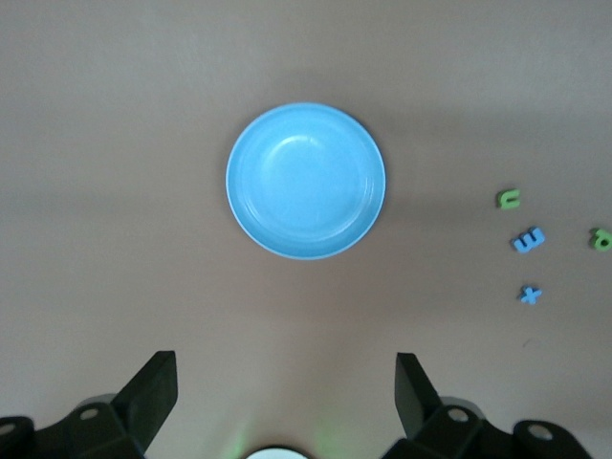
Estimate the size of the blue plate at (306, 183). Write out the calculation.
Physical size ~ 19.9 cm
Edges: (226, 181), (385, 181)
Size in the image = 385 - 226 = 159 px
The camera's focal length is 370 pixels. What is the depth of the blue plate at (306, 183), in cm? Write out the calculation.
Depth = focal length * physical size / size in the image = 370 * 19.9 / 159 = 46.3 cm
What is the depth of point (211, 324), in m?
0.573
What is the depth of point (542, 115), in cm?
45.0
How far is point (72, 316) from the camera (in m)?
0.575
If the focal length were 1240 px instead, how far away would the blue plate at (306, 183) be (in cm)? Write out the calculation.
Depth = focal length * physical size / size in the image = 1240 * 19.9 / 159 = 155.2 cm
